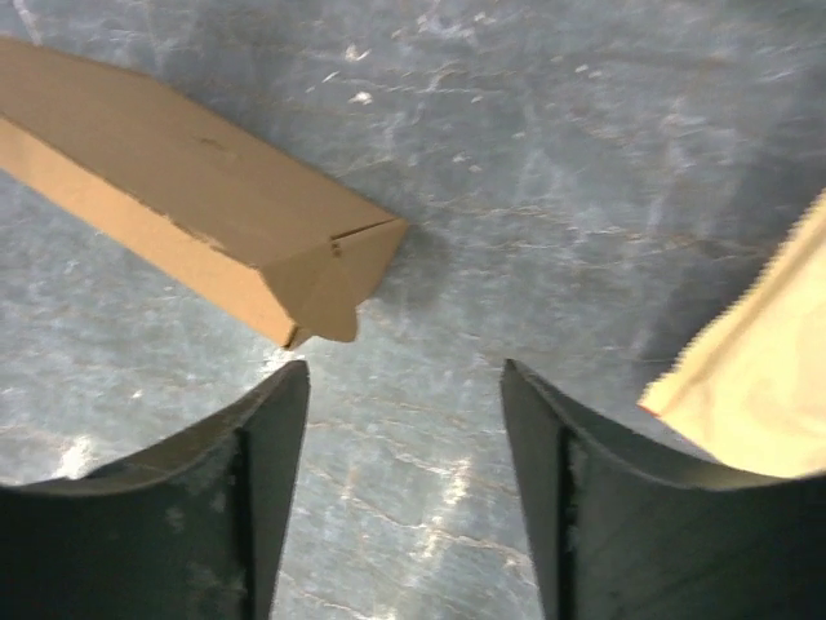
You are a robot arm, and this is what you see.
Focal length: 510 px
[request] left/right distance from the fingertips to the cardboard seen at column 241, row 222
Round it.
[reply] 2 in left
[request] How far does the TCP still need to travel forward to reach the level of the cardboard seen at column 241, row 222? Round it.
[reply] roughly 2 in
